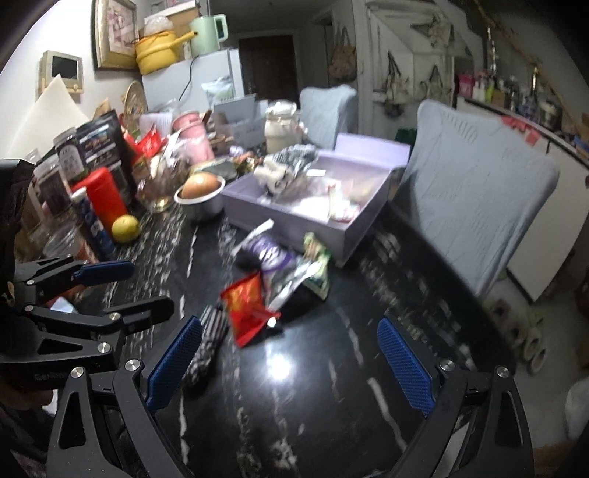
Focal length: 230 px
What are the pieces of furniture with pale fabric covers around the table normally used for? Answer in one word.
Sitting
Can you tell if pixel 392,216 is closer to the camera than the spot near 207,345?
nope
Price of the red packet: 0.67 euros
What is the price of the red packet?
0.67 euros
how about pixel 327,396, is it farther than 9cm from the camera
yep
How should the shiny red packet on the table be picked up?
Gently, without crushing it
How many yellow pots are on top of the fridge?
One
Determine whether pixel 318,288 is positioned at a distance of less than 46cm from the camera.
yep
Could you estimate how far pixel 277,212 is from the camera (centimetres)?
29.4cm or so.
